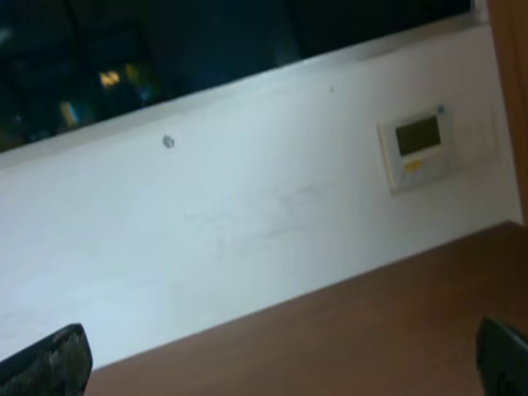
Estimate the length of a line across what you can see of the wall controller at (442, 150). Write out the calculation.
Actual span ≈ 11.9 cm
Edge pixels: (430, 110), (449, 173)
Span in pixels = sqrt((449 - 430)^2 + (173 - 110)^2) = 66 px
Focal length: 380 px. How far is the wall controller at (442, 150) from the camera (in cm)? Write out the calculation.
Depth = focal length * actual span / span in pixels = 380 * 11.9 / 66 = 68.5 cm
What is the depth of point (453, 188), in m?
0.691
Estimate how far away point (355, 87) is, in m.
0.615
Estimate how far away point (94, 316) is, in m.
0.632
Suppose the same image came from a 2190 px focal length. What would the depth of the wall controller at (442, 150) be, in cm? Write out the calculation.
Depth = focal length * actual span / span in pixels = 2190 * 11.9 / 66 = 394.9 cm
